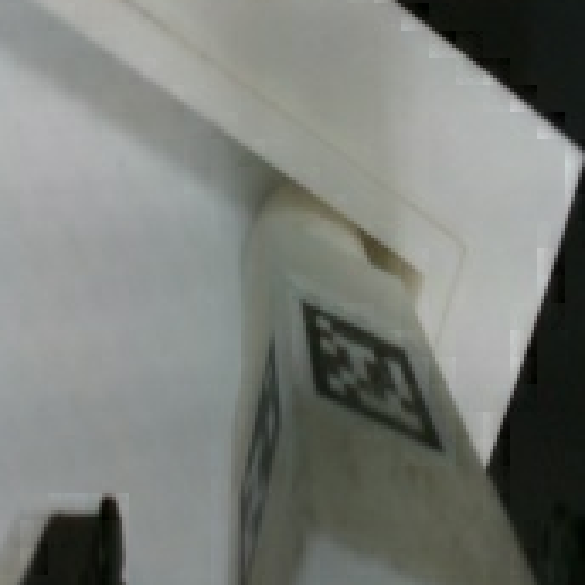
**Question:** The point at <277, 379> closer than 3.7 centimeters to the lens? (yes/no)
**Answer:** no

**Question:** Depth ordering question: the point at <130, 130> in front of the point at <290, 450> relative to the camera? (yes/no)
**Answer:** no

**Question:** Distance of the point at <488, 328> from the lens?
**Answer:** 12.5 centimeters

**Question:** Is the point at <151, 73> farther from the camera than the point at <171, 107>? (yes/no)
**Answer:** no

